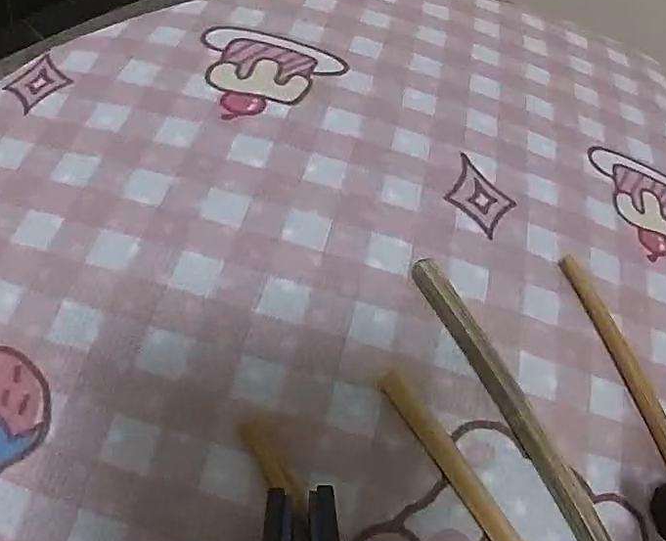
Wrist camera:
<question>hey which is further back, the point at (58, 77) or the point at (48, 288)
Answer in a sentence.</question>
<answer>Between the point at (58, 77) and the point at (48, 288), the object deeper in the scene is the point at (58, 77).</answer>
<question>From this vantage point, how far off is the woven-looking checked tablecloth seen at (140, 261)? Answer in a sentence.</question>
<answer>From the look of it, the woven-looking checked tablecloth seen at (140, 261) is 15.5 centimeters from the camera.</answer>
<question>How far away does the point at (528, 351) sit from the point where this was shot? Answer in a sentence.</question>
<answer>The distance between the lens and the point at (528, 351) is 16.3 centimeters.</answer>
